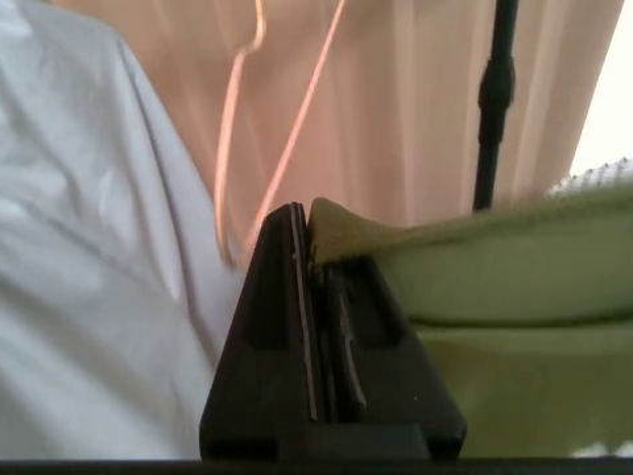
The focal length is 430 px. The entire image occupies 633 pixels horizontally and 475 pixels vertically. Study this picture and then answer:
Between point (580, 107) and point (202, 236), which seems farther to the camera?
point (580, 107)

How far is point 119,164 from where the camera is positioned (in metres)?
0.342

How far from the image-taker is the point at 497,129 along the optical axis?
488 mm

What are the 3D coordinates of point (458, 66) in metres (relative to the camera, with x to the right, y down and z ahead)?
(0.271, -0.333, 0.867)

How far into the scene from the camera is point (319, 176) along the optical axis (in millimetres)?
821

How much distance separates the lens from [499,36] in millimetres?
427

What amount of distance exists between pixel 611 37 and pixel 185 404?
1.184 metres

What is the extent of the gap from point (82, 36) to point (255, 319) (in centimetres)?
33.3

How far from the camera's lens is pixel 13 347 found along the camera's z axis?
0.242m

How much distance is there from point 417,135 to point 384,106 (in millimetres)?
127

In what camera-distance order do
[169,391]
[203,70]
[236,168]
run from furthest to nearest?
[236,168]
[203,70]
[169,391]

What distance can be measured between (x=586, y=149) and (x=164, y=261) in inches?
49.02

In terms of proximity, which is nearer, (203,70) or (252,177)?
(203,70)

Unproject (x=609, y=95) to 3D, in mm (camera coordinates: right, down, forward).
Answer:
(718, -350, 1137)

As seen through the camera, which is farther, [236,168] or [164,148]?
[236,168]

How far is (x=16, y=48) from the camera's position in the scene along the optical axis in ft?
0.814

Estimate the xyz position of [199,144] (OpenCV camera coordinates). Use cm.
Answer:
(-17.8, -14.0, 63.3)

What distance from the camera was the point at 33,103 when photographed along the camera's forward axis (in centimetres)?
26.3

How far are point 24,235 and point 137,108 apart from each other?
169mm

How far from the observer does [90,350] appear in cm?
30.8

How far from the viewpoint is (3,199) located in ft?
0.800

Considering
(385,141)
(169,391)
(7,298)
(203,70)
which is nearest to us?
(7,298)

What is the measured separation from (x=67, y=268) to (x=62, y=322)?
0.038m
